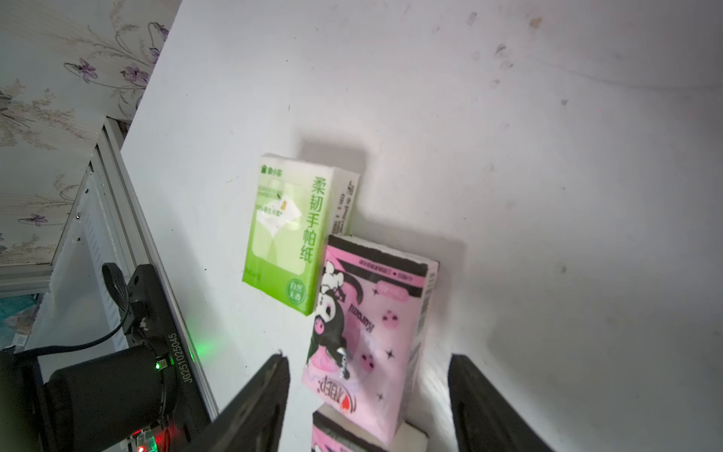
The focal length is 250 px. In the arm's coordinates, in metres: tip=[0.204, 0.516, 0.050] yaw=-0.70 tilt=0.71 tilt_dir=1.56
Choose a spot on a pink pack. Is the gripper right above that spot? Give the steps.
Pink pack: at (377, 281)
Spot straight below the gripper: (376, 356)
Error right in the image ≈ 0.000 m
Error up in the image ≈ 0.029 m
Image right, in the arm's axes = (cos(yaw), sin(yaw)) = (cos(-0.70), sin(-0.70)) = (0.765, -0.644)
Image up, in the arm's axes = (-sin(yaw), cos(yaw)) = (0.644, 0.765)
Move = error right × image right + error up × image up = 0.000 × (0.765, -0.644) + 0.029 × (0.644, 0.765) = (0.019, 0.022) m
Target = tip + move = (0.204, 0.516) + (0.019, 0.022) = (0.223, 0.538) m
Length of the move = √(0.019² + 0.022²) = 0.029 m
Lined up (within 0.02 m)? 0.029 ≥ 0.02, so no
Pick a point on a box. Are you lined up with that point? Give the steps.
Box: at (337, 435)
Spot straight below the gripper: (376, 356)
Error right in the image ≈ -0.020 m
Error up in the image ≈ -0.037 m
Image right, in the arm's axes = (cos(yaw), sin(yaw)) = (cos(-0.70), sin(-0.70)) = (0.765, -0.644)
Image up, in the arm's axes = (-sin(yaw), cos(yaw)) = (0.644, 0.765)
Move = error right × image right + error up × image up = -0.020 × (0.765, -0.644) + (-0.037) × (0.644, 0.765) = (-0.039, -0.015) m
Target = tip + move = (0.204, 0.516) + (-0.039, -0.015) = (0.165, 0.501) m
Length of the move = √((-0.039)² + (-0.015)²) = 0.042 m
Lined up (within 0.02 m)? 0.042 ≥ 0.02, so no
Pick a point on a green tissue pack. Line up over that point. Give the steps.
Green tissue pack: at (305, 195)
Spot straight below the gripper: (376, 356)
Error right in the image ≈ -0.038 m
Error up in the image ≈ 0.066 m
Image right, in the arm's axes = (cos(yaw), sin(yaw)) = (cos(-0.70), sin(-0.70)) = (0.765, -0.644)
Image up, in the arm's axes = (-sin(yaw), cos(yaw)) = (0.644, 0.765)
Move = error right × image right + error up × image up = -0.038 × (0.765, -0.644) + 0.066 × (0.644, 0.765) = (0.013, 0.075) m
Target = tip + move = (0.204, 0.516) + (0.013, 0.075) = (0.217, 0.591) m
Length of the move = √(0.013² + 0.075²) = 0.076 m
Lined up already (within 0.02 m)? 0.076 ≥ 0.02, so no
